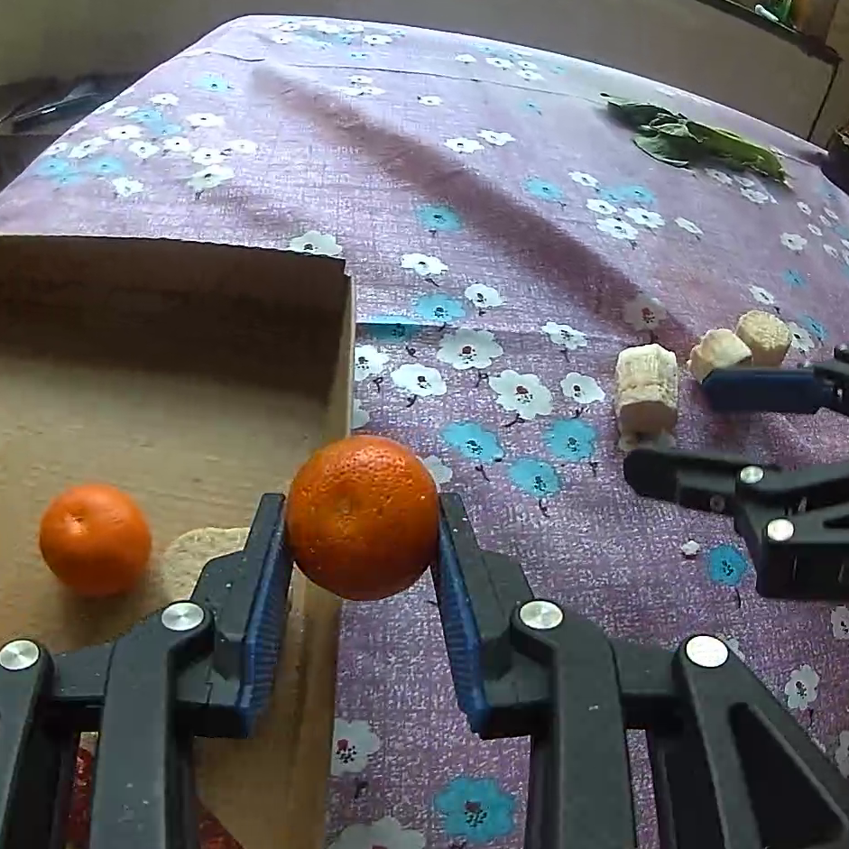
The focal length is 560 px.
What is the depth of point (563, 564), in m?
0.17
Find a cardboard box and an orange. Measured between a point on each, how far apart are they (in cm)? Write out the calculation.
Cardboard box: at (4, 373), depth: about 19.6 cm
Orange: at (361, 515), depth: about 10.3 cm
Gap in the image plane: about 15.0 cm
Depth gap = 19.6 - 10.3 = 9.3 cm
Straight-line distance = sqrt(gap in the image plane^2 + depth gap^2) = sqrt(15.0^2 + 9.3^2) = 17.6 cm
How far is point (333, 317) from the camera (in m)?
0.21
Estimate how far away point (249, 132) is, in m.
0.36
